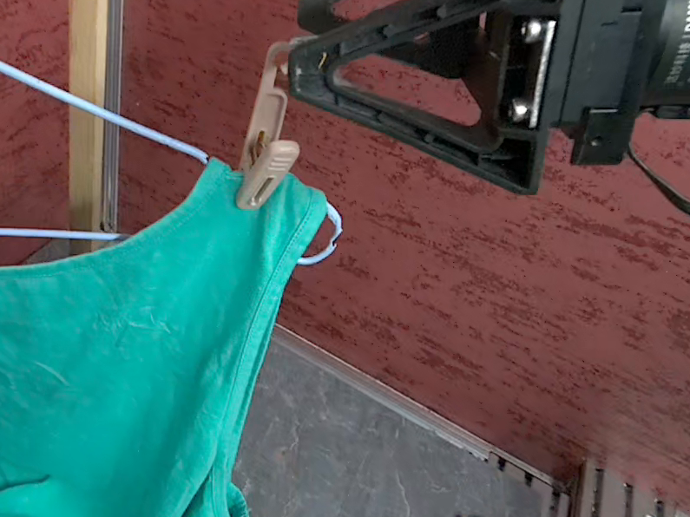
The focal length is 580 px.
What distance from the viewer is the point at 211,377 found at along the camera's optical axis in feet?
1.13

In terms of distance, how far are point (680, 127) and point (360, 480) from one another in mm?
438

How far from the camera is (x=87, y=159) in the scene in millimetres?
392

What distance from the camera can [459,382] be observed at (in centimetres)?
83.5

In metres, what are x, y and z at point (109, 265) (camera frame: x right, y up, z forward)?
(-0.120, -0.004, 0.283)

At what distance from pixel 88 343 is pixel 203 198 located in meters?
0.12

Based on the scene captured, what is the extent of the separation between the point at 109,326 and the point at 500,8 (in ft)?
0.79

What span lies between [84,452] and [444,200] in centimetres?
46.9

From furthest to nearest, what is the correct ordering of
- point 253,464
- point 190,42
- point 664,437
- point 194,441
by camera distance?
point 664,437, point 190,42, point 253,464, point 194,441

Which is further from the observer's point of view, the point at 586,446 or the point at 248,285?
the point at 586,446

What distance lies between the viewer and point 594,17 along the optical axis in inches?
6.95

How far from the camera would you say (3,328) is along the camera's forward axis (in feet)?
0.96

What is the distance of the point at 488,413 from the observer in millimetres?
845

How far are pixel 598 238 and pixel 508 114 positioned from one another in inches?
20.73

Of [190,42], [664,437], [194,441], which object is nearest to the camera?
[194,441]

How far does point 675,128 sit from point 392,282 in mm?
315

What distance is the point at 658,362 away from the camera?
2.395 feet

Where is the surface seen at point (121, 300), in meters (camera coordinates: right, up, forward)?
(-0.121, -0.022, 0.302)

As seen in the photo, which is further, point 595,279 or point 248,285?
point 595,279

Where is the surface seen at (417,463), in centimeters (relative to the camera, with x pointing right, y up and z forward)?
(7.1, -21.9, 74.7)

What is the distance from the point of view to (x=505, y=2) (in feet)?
0.58

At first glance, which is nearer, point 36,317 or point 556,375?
point 36,317

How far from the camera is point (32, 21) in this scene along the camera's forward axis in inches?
24.24
